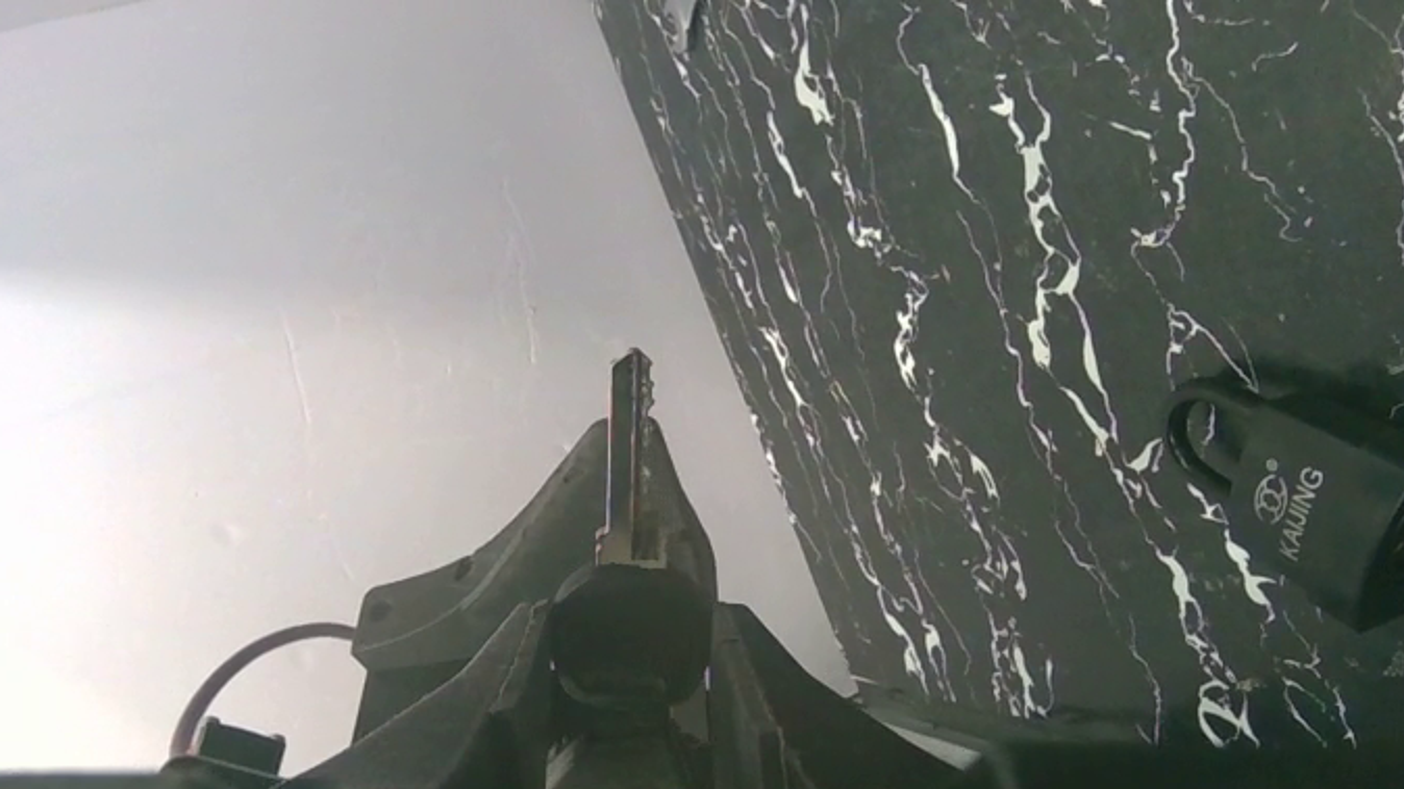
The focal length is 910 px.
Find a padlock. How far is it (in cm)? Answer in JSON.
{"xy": [1344, 490], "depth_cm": 24.3}
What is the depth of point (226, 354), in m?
0.706
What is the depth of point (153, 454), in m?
0.689
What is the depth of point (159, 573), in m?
0.683
